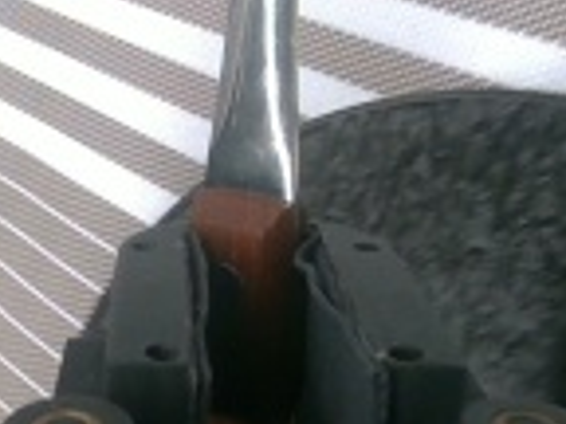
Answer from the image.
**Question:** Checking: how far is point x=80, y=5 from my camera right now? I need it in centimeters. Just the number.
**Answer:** 26.8

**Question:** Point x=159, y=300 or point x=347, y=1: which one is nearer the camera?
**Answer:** point x=159, y=300

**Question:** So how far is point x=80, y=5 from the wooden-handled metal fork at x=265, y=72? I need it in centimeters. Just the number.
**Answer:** 18.9

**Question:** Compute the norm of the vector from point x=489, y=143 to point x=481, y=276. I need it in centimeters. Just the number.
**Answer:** 2.7

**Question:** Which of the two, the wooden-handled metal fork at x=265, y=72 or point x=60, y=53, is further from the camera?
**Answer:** point x=60, y=53

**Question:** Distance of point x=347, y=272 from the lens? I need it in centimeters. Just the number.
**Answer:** 9.3

